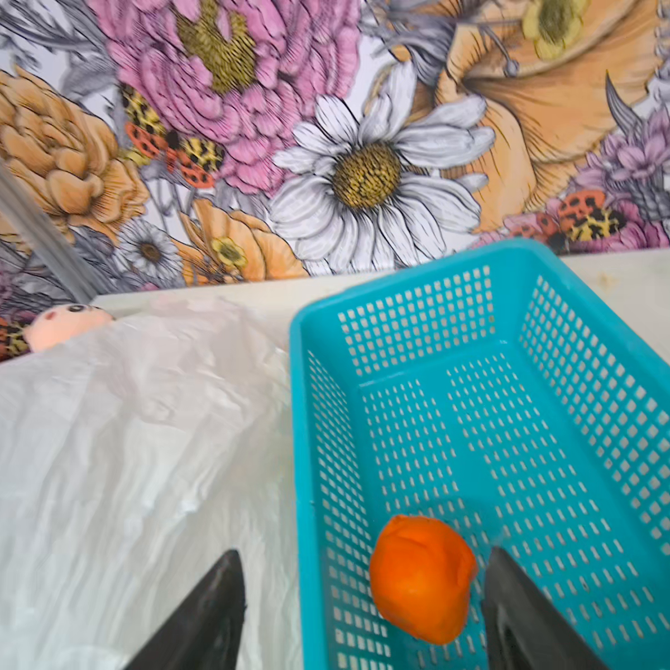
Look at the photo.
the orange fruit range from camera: 23.8 cm.
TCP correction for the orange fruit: 3.7 cm right, 13.3 cm down.
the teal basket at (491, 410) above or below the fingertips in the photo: Above.
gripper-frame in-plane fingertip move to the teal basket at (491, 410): 12.6 cm right, 13.3 cm down.
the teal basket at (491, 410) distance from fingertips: 31.2 cm.
